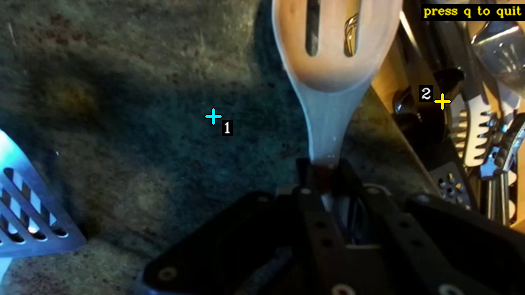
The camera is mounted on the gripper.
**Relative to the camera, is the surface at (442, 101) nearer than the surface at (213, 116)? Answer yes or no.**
no

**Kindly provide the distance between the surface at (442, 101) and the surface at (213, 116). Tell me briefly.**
That's roughly 10.0 inches.

